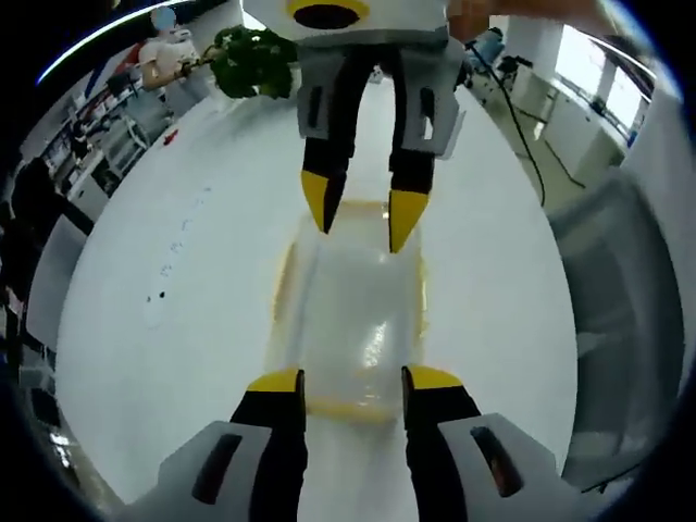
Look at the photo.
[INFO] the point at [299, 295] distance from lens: 247 mm
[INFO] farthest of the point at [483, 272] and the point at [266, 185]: the point at [266, 185]
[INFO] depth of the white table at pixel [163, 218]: 331 mm
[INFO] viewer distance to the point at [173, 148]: 488 mm
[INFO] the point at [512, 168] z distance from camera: 344 mm
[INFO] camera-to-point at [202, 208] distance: 329 mm
